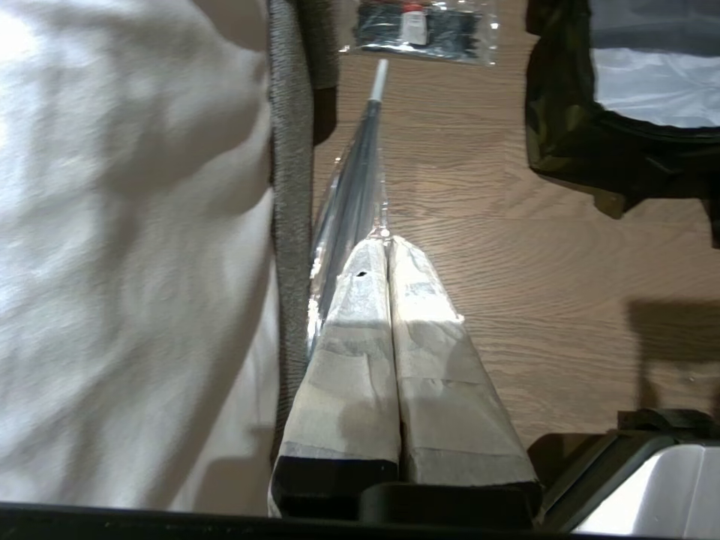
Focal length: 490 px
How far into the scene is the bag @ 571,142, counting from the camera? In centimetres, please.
roughly 57.7 centimetres
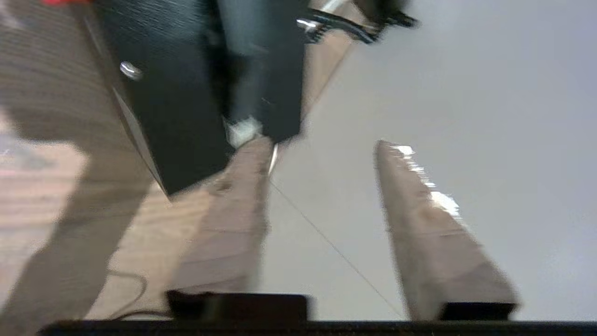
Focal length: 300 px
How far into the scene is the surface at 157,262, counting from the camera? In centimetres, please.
roughly 52.9 centimetres
